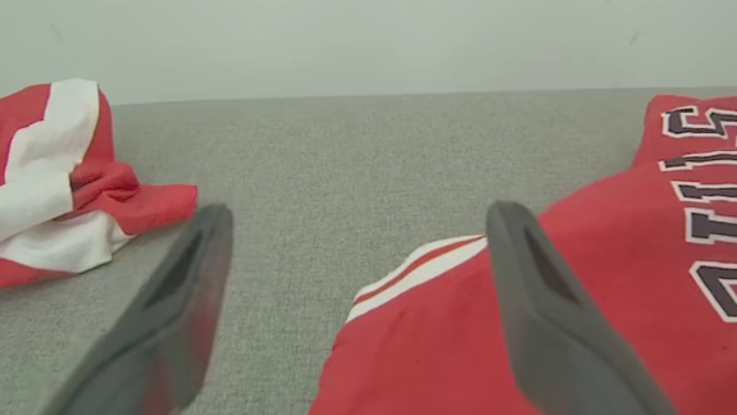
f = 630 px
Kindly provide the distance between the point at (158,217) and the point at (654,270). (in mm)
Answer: 222
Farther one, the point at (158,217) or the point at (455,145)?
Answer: point at (455,145)
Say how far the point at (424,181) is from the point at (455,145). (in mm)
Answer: 48
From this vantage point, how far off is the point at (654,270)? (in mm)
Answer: 228
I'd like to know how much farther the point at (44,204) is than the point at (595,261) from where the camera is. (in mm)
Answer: 48
